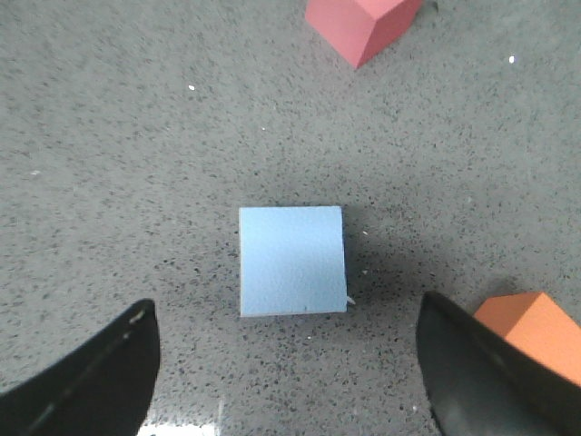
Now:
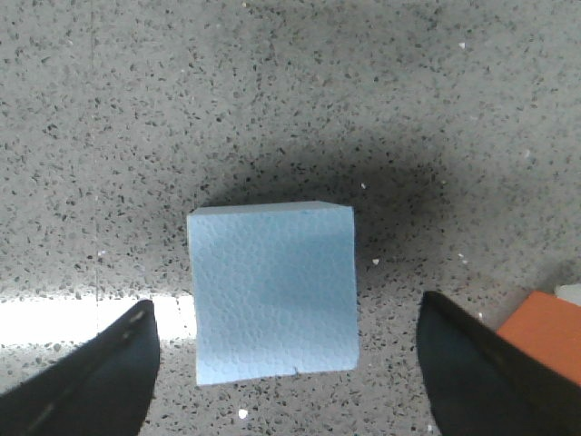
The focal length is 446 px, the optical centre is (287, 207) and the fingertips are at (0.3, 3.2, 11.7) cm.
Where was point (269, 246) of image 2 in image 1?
[288, 228]
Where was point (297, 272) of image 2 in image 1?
[305, 245]
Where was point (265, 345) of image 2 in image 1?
[285, 290]
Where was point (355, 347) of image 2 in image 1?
[344, 296]
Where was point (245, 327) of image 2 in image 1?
[272, 277]
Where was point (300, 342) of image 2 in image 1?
[308, 290]
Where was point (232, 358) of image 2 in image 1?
[264, 297]
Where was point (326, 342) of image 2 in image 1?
[325, 291]
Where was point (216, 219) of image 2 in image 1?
[256, 210]
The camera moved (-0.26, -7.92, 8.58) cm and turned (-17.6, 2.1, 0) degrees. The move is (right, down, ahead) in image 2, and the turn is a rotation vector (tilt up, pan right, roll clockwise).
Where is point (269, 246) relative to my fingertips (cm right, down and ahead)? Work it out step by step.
In image 1: (288, 228)
Lens distortion: small
Corrected for the turn = (288, 228) rotated by (17.6, -2.1, 0) degrees = (271, 88)
Disparity in y = 88 - 246 = -158 px
Pixels from centre = 88 - 207 = -119 px
Depth = (focal length * move down - pixels from centre * move ahead) / disparity = (446 * (-7.92) - (-119) * 8.58) / (-158) = (-3532.32 - (-1021.02)) / (-158) = -2511.3 / (-158) = 15.9 cm
Right of the camera = (x - centre x) * depth / focal length = (269 - 287) * 15.9 / 446 = -0.6 cm
Down from the camera = (y - centre y) * depth / focal length = (246 - 207) * 15.9 / 446 = 1.4 cm
From the fingertips = (right, down, depth) - fingertips = (-0.6, 1.4, 15.9) - (0.3, 3.2, 11.7) = (-0.9, -1.8, 4.2) cm
Between the fingers? no
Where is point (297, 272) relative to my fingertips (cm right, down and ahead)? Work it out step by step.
In image 1: (305, 245)
Lens distortion: small
Corrected for the turn = (305, 245) rotated by (17.6, -2.1, 0) degrees = (289, 106)
Disparity in y = 106 - 272 = -166 px
Pixels from centre = 106 - 207 = -101 px
Depth = (focal length * move down - pixels from centre * move ahead) / disparity = (446 * (-7.92) - (-101) * 8.58) / (-166) = (-3532.32 - (-866.58)) / (-166) = -2665.74 / (-166) = 16.1 cm
Right of the camera = (x - centre x) * depth / focal length = (297 - 287) * 16.1 / 446 = 0.4 cm
Down from the camera = (y - centre y) * depth / focal length = (272 - 207) * 16.1 / 446 = 2.3 cm
From the fingertips = (right, down, depth) - fingertips = (0.4, 2.3, 16.1) - (0.3, 3.2, 11.7) = (0.1, -0.9, 4.4) cm
Between the fingers? no
